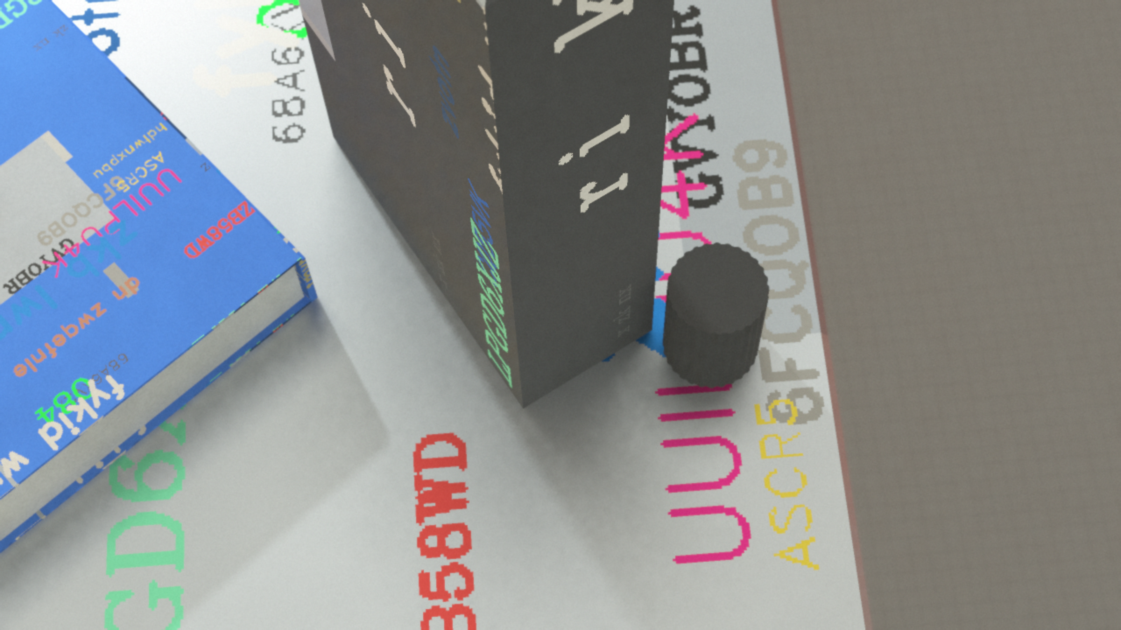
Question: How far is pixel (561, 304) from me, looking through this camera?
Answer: 39.2 cm

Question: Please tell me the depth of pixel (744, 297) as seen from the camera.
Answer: 40.7 cm

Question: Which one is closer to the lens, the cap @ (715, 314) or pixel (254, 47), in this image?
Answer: the cap @ (715, 314)

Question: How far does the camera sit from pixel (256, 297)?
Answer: 42.4 cm

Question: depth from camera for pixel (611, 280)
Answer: 39.7 cm

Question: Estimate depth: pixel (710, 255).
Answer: 41.2 cm

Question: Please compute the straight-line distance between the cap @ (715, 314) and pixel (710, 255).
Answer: 1.5 cm

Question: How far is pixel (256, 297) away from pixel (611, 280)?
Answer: 8.6 cm

